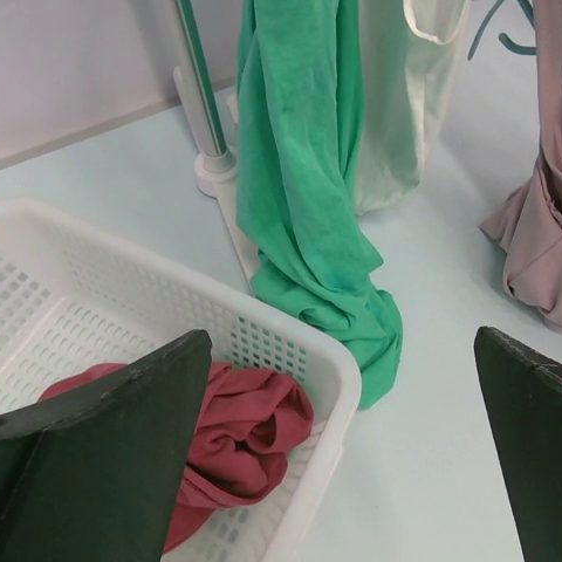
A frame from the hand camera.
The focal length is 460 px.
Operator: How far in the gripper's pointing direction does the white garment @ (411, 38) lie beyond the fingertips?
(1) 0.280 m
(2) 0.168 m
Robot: 1
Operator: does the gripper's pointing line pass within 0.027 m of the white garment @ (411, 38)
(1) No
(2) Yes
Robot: 1
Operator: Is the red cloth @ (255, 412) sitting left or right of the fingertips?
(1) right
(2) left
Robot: 2
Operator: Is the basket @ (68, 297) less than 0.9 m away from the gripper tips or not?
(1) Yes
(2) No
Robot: 1
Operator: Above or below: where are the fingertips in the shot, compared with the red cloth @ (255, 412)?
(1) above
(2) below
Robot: 1
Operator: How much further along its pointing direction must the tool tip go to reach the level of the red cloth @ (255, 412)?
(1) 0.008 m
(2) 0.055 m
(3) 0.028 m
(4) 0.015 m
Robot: 2
